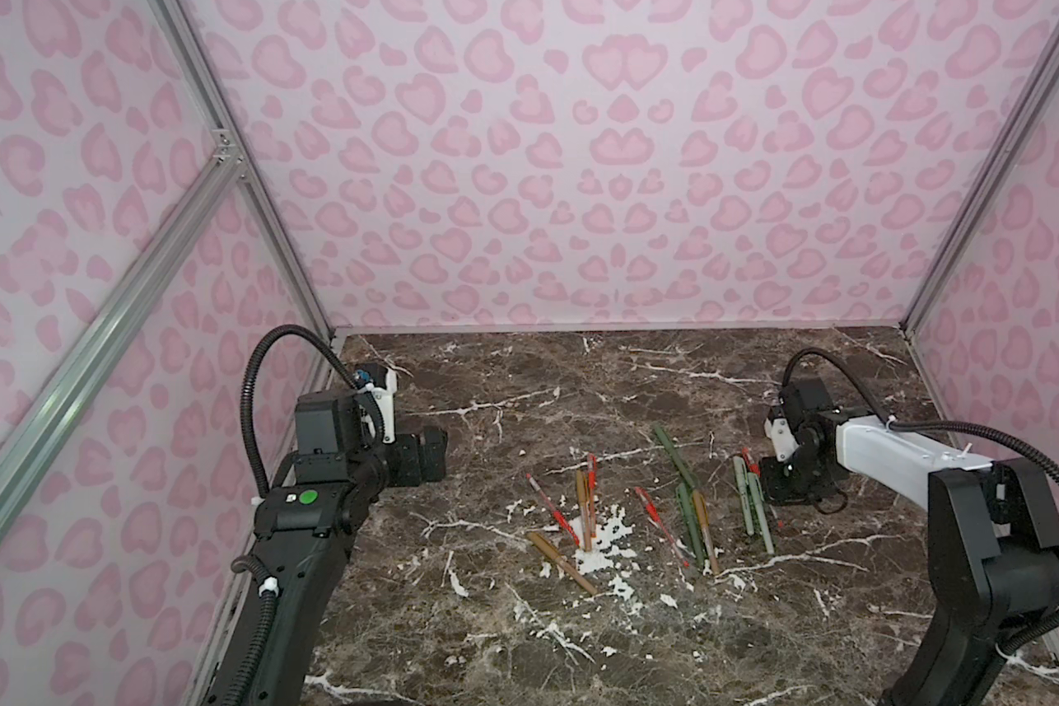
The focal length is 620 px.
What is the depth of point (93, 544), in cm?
71.1
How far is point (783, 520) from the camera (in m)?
0.963
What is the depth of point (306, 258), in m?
1.137
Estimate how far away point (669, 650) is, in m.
0.842
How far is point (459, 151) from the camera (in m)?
0.988
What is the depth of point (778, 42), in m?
0.876
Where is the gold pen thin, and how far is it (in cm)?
(699, 497), 98.6 cm
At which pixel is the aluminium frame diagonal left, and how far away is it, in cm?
(164, 245), 78.7 cm
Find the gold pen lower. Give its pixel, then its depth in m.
(547, 548), 0.932 m
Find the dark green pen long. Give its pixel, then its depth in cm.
(656, 426), 107.0 cm
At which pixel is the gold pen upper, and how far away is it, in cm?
(582, 480), 100.4 cm
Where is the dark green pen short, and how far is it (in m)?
(685, 501), 0.974 m
